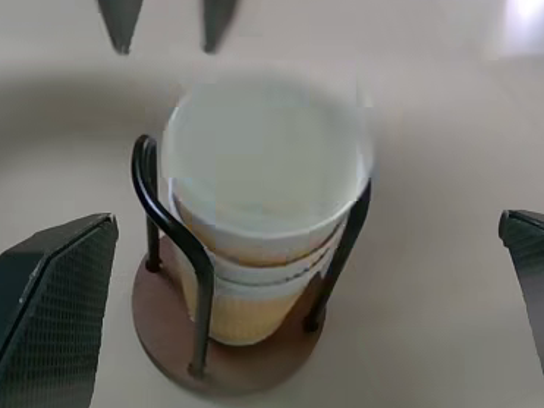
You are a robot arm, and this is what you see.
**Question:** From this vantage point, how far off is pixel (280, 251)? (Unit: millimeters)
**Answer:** I'd estimate 206 millimeters.

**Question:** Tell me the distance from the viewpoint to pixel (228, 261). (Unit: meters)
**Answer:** The camera is 0.215 meters from pixel (228, 261).

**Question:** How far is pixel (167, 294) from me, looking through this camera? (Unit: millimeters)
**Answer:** Somewhere near 311 millimeters.

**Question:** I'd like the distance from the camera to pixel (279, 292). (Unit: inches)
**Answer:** 9.5 inches from the camera.

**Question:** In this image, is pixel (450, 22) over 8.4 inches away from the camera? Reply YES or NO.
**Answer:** YES

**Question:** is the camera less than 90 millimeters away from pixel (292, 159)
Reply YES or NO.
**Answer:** NO

